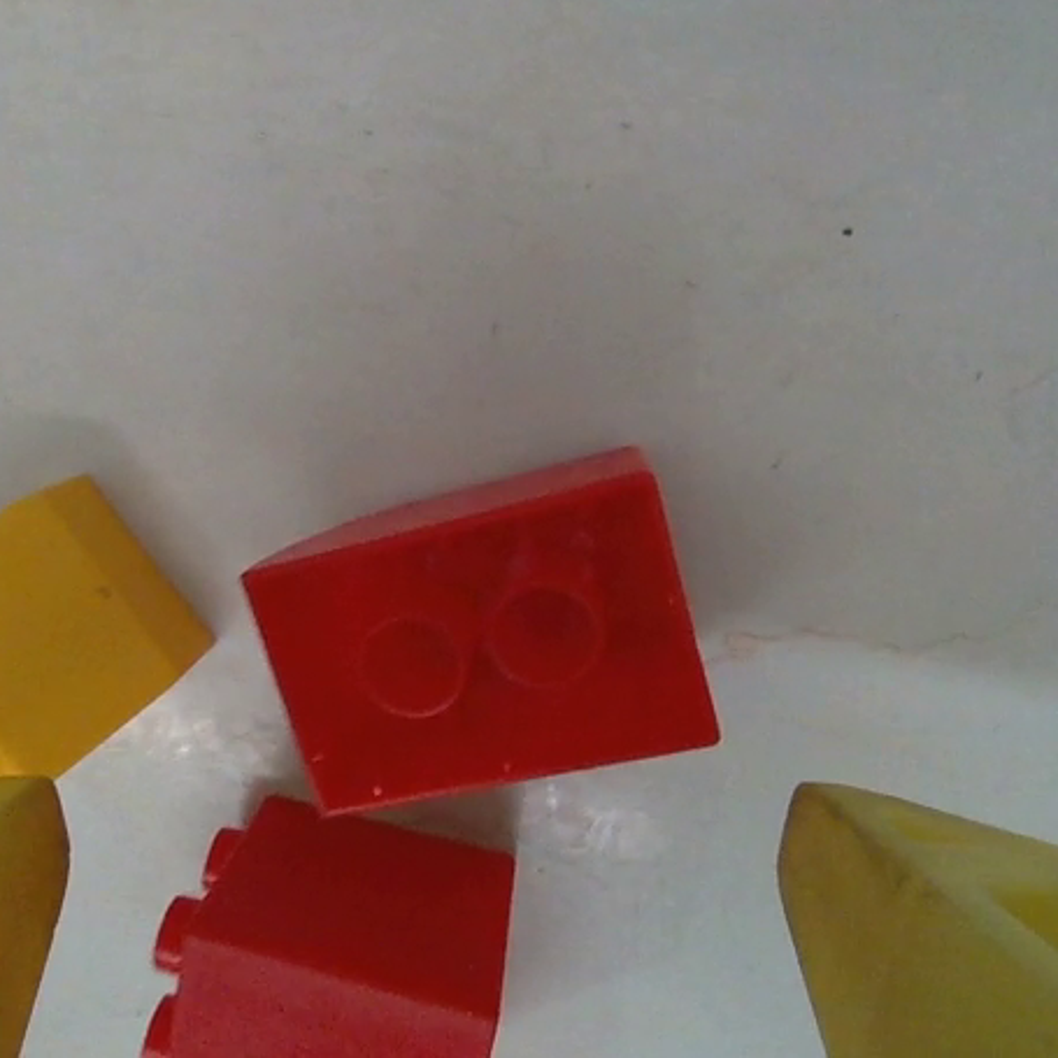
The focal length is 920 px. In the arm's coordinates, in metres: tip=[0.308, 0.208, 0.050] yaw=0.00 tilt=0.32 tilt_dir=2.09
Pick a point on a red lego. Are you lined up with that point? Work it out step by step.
Red lego: at (491, 633)
Spot straight below the gripper: (442, 767)
Error right in the image ≈ 0.005 m
Error up in the image ≈ 0.018 m
Image right, in the arm's axes = (cos(yaw), sin(yaw)) = (cos(0.00), sin(0.00)) = (1.000, 0.000)
Image up, in the arm's axes = (-sin(yaw), cos(yaw)) = (0.000, 1.000)
Move = error right × image right + error up × image up = 0.005 × (1.000, 0.000) + 0.018 × (0.000, 1.000) = (0.005, 0.018) m
Goal = tip + move = (0.308, 0.208) + (0.005, 0.018) = (0.313, 0.226) m
Distance to move = √(0.005² + 0.018²) = 0.019 m
Lined up (within 0.02 m)? 0.019 < 0.02, so yes
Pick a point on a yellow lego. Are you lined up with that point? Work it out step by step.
Yellow lego: at (22, 645)
Spot straight below the gripper: (442, 767)
Error right in the image ≈ -0.053 m
Error up in the image ≈ 0.011 m
Image right, in the arm's axes = (cos(yaw), sin(yaw)) = (cos(0.00), sin(0.00)) = (1.000, 0.000)
Image up, in the arm's axes = (-sin(yaw), cos(yaw)) = (0.000, 1.000)
Move = error right × image right + error up × image up = -0.053 × (1.000, 0.000) + 0.011 × (0.000, 1.000) = (-0.053, 0.011) m
Goal = tip + move = (0.308, 0.208) + (-0.053, 0.011) = (0.255, 0.219) m
Distance to move = √((-0.053)² + 0.011²) = 0.054 m
Lined up (within 0.02 m)? 0.054 ≥ 0.02, so no
